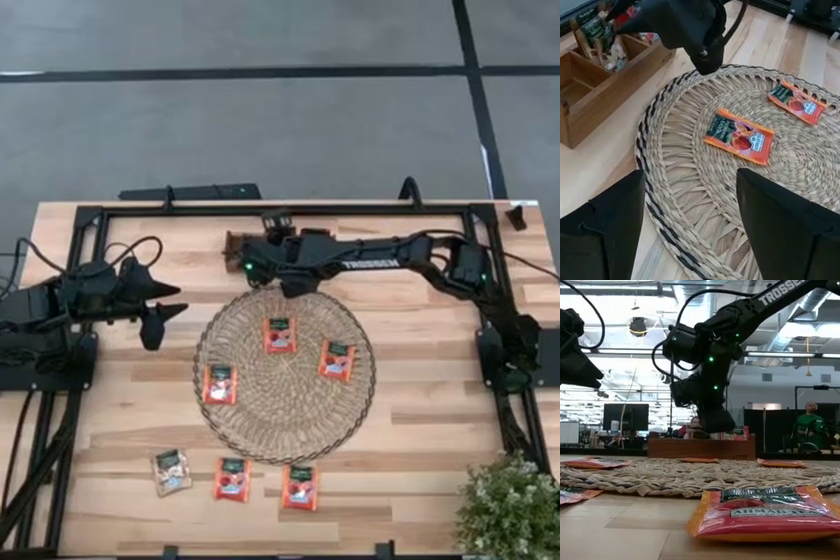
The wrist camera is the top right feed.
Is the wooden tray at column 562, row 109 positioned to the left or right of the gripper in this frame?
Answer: Left
